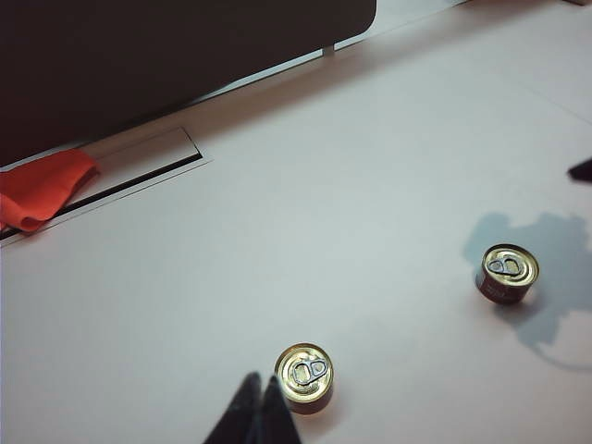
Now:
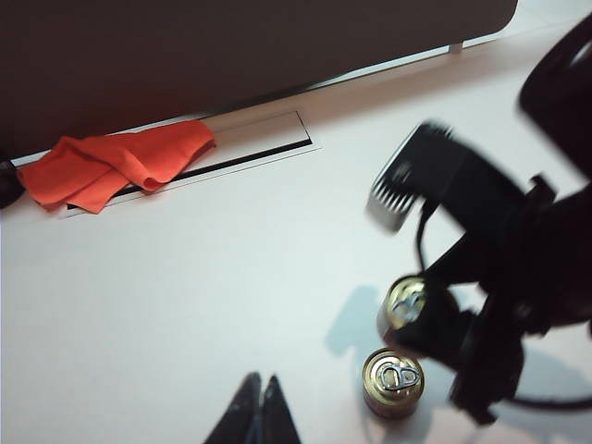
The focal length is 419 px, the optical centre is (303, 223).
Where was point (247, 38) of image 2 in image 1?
[115, 59]
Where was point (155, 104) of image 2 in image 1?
[24, 137]
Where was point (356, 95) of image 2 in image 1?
[240, 105]
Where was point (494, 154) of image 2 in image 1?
[373, 145]
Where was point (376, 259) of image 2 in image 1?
[278, 261]
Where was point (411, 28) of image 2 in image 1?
[281, 35]
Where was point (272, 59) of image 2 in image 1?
[146, 78]
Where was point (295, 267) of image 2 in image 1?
[199, 284]
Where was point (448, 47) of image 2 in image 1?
[321, 51]
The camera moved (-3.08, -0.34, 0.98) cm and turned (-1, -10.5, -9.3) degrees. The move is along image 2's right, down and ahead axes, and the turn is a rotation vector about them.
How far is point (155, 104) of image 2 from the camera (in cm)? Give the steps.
Match in image 1: (24, 137)
Lens distortion: small
Without the rotation = (24, 137) rotated by (1, 10.5, 9.3) degrees = (138, 103)
Shift in x = 138 − 155 = -17 px
Pixels from centre = 138 − 303 = -165 px
Depth = (focal length × move right − pixels from centre × move ahead) / shift = (419 × (-3.08) − (-165) × 0.98) / (-17) = (-1290.52 − (-161.7)) / (-17) = -1128.82 / (-17) = 66.4 cm
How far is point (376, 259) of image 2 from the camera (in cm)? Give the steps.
Match in image 1: (278, 261)
Lens distortion: small
Without the rotation = (278, 261) rotated by (1, 10.5, 9.3) degrees = (349, 256)
Shift in x = 349 − 376 = -27 px
Pixels from centre = 349 − 303 = 46 px
Depth = (focal length × move right − pixels from centre × move ahead) / shift = (419 × (-3.08) − 46 × 0.98) / (-27) = (-1290.52 − 45.08) / (-27) = -1335.6 / (-27) = 49.5 cm
